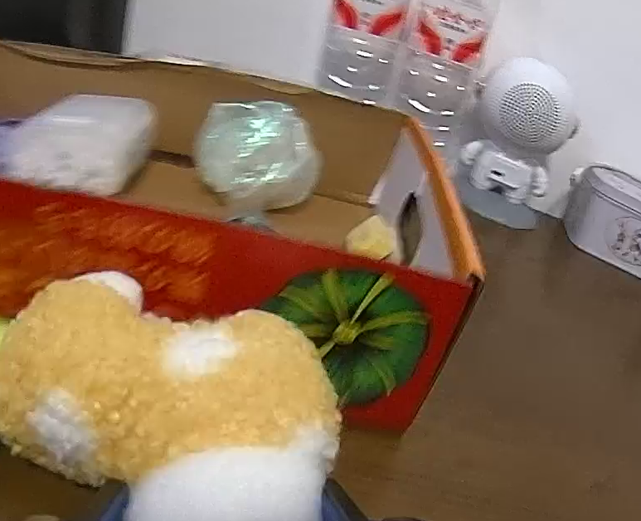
| the white round-headed robot speaker at pixel column 520, row 135 to point column 337, row 109 straight line | 16.1 centimeters |
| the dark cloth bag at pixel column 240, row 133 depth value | Not in this picture |
| the open red cardboard box at pixel column 89, row 243 observed depth | 19.4 centimeters |
